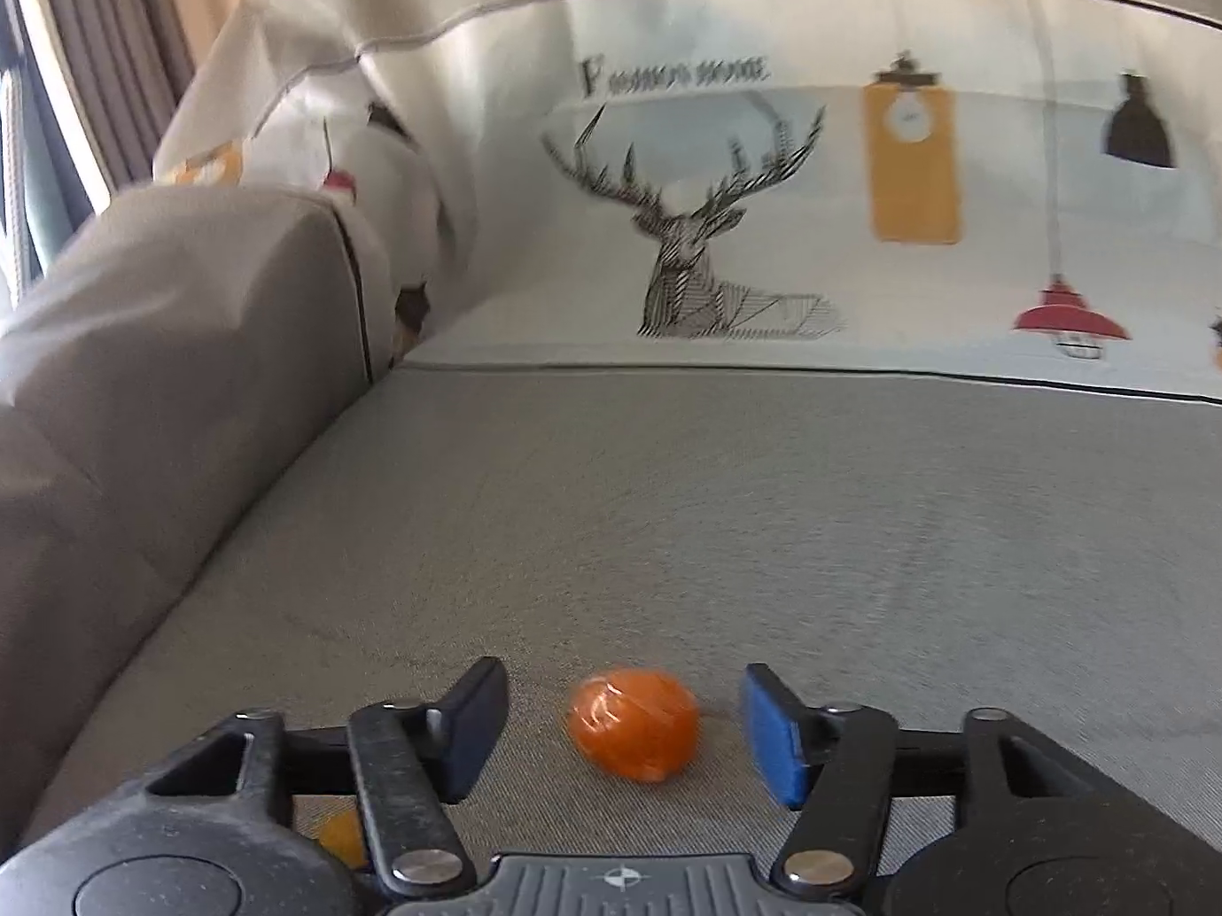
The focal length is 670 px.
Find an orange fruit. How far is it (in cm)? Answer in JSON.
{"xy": [633, 722], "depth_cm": 18.8}
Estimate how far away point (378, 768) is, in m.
0.077
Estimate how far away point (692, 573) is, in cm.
25.8
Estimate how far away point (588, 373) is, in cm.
37.5
